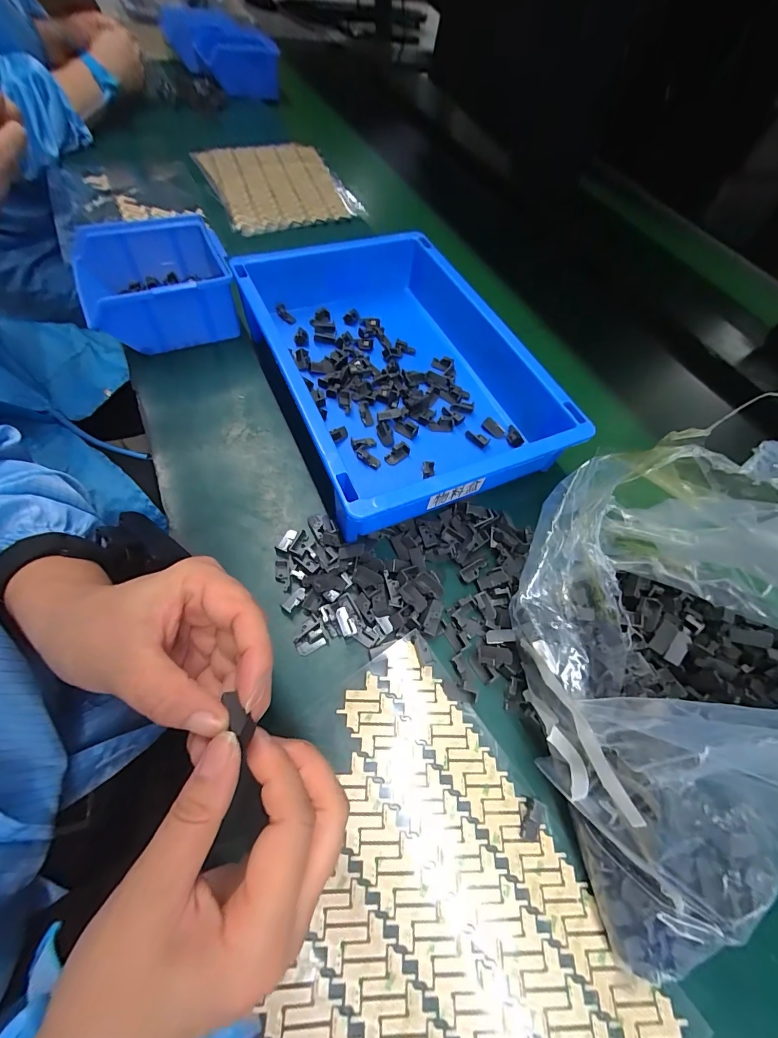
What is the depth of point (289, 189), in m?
0.557
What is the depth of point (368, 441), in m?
0.327
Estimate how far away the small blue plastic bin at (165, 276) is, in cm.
38.8
